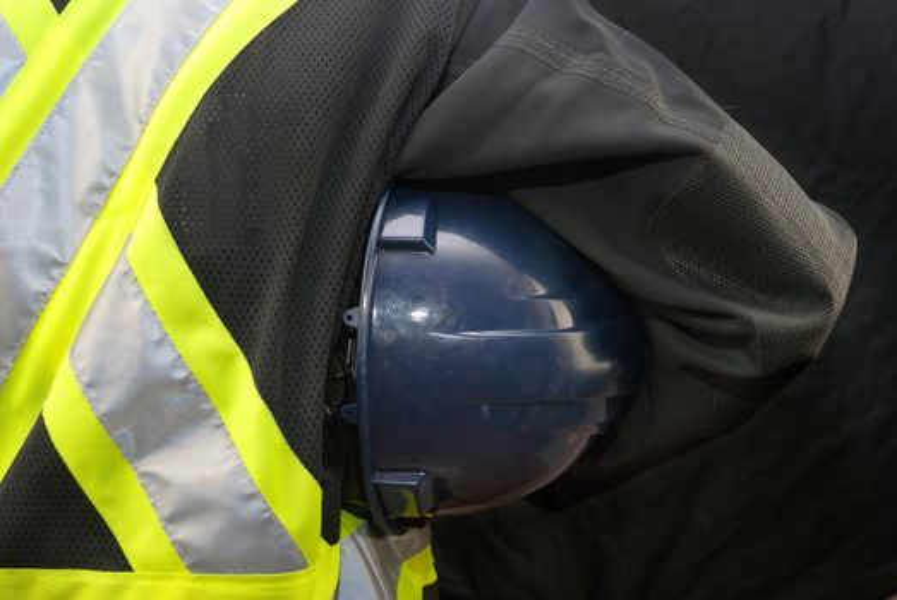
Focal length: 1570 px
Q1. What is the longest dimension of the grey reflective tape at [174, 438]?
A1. Probably 17.8 centimetres.

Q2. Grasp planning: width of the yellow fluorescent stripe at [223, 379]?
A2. Probably around 2.8 centimetres.

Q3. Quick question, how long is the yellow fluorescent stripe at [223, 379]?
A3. Approximately 21.7 centimetres.

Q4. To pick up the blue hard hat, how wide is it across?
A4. Maybe 20.2 centimetres.

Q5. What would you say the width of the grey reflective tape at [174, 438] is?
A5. It measures about 5.6 centimetres.

